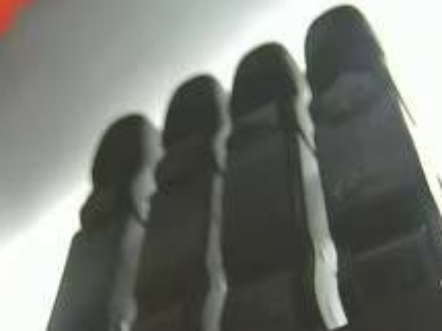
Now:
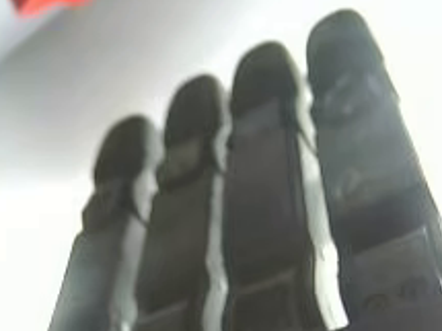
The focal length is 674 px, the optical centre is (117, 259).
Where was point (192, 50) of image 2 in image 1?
[116, 66]
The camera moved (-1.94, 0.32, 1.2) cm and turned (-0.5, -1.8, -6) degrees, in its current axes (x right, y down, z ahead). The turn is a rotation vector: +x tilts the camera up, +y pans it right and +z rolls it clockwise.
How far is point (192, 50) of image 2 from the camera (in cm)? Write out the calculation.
In image 1: (116, 66)
Lens distortion: small
Corrected for the turn = (116, 66) rotated by (0.5, 1.8, 6) degrees = (158, 62)
Parallax in x = 158 − 192 = -34 px
Pixels from centre = 158 − 117 = 41 px
Depth = (focal length × move right − pixels from centre × move ahead) ÷ parallax = (674 × (-1.94) − 41 × 1.2) ÷ (-34) = (-1307.56 − 49.2) ÷ (-34) = -1356.76 ÷ (-34) = 39.9 cm
